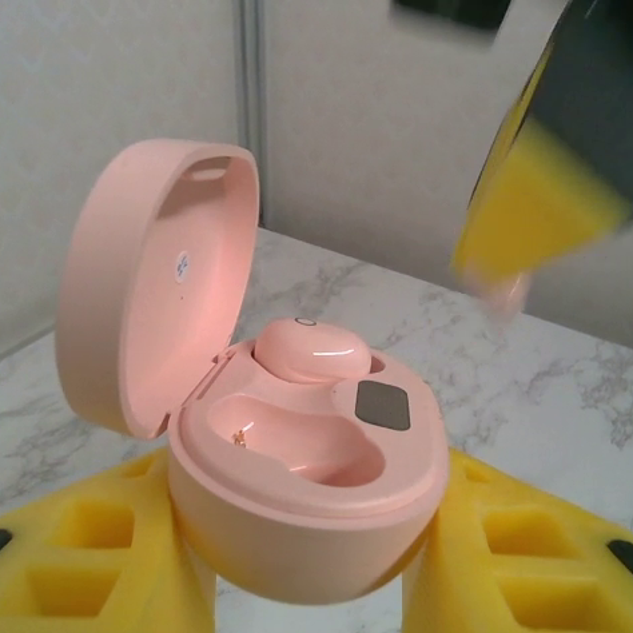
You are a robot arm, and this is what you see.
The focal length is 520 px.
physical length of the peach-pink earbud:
2.0 centimetres
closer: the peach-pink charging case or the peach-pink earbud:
the peach-pink charging case
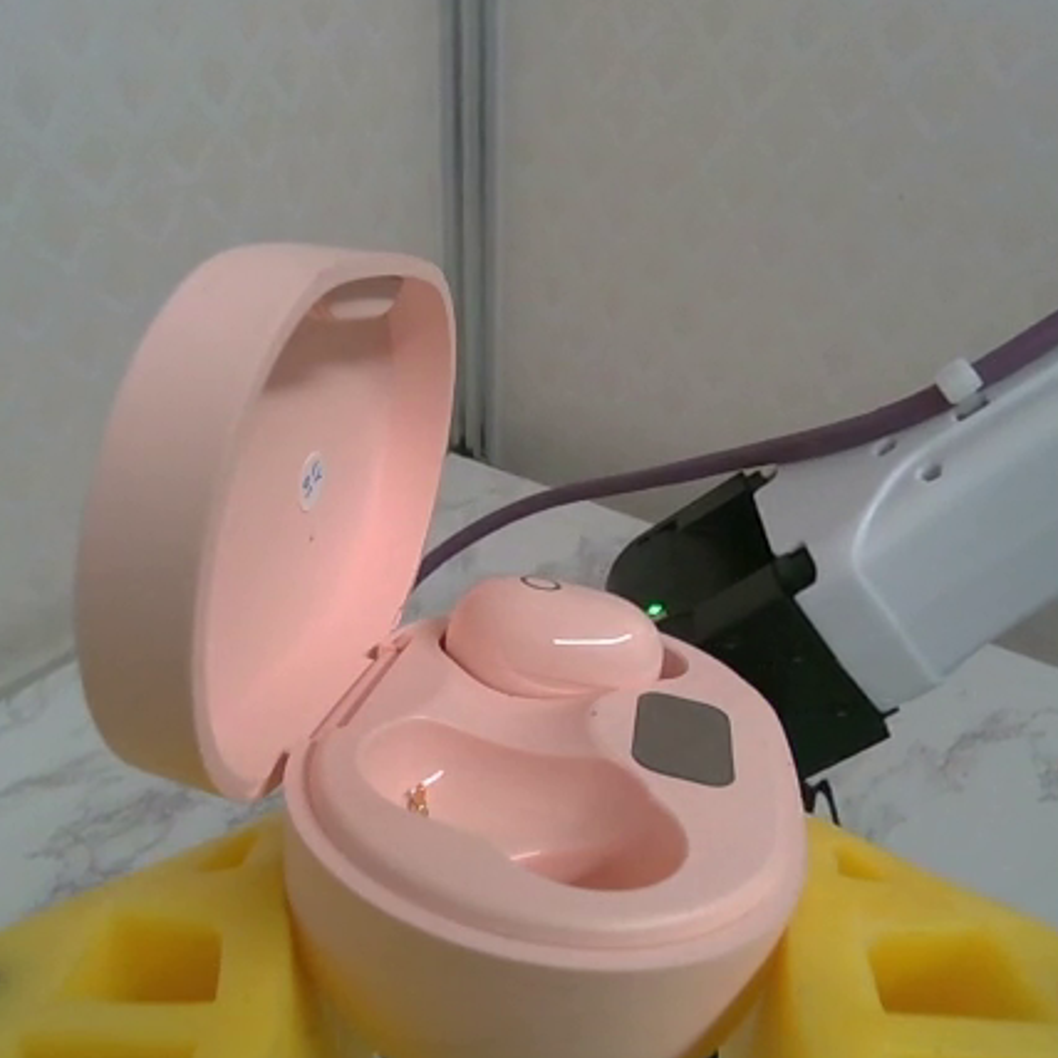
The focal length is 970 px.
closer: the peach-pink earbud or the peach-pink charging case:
the peach-pink charging case
